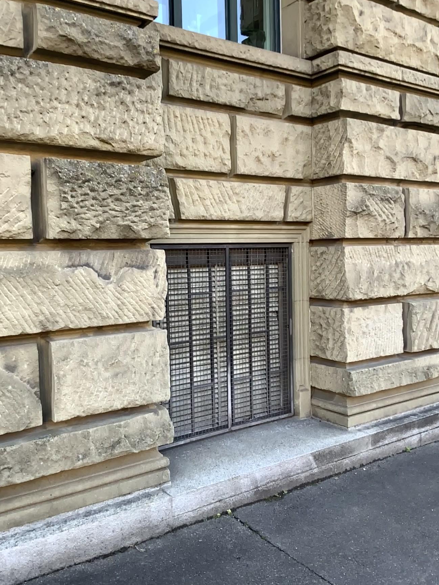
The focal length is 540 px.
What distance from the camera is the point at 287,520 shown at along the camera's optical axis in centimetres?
340

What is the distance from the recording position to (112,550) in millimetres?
3060

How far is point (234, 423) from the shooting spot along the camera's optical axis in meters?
4.55

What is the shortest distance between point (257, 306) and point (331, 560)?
83.7 inches

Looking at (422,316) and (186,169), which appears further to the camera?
(422,316)

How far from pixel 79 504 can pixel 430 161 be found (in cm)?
404

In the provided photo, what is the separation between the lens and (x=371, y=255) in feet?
15.0

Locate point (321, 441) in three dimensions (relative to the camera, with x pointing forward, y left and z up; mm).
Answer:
(4169, -777, -1140)

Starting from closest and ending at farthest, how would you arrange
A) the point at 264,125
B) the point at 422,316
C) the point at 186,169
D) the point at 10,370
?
1. the point at 10,370
2. the point at 186,169
3. the point at 264,125
4. the point at 422,316

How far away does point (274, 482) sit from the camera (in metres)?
3.77

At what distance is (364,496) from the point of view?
3700mm

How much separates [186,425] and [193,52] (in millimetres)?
2821

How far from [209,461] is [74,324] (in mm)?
1431

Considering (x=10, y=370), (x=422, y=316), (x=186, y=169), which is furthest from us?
(x=422, y=316)

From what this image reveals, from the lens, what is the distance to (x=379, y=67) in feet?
14.9

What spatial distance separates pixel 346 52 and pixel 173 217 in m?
2.08

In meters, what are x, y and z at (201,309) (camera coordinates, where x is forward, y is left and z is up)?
(4.29, 0.14, -0.13)

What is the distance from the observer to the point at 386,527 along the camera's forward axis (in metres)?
3.32

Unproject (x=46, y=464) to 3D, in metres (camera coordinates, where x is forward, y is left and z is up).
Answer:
(2.94, 0.94, -0.93)

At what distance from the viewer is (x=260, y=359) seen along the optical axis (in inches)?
184

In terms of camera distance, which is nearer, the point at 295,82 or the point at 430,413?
the point at 295,82

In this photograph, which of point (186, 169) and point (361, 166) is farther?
point (361, 166)

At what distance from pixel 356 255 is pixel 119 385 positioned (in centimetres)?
233
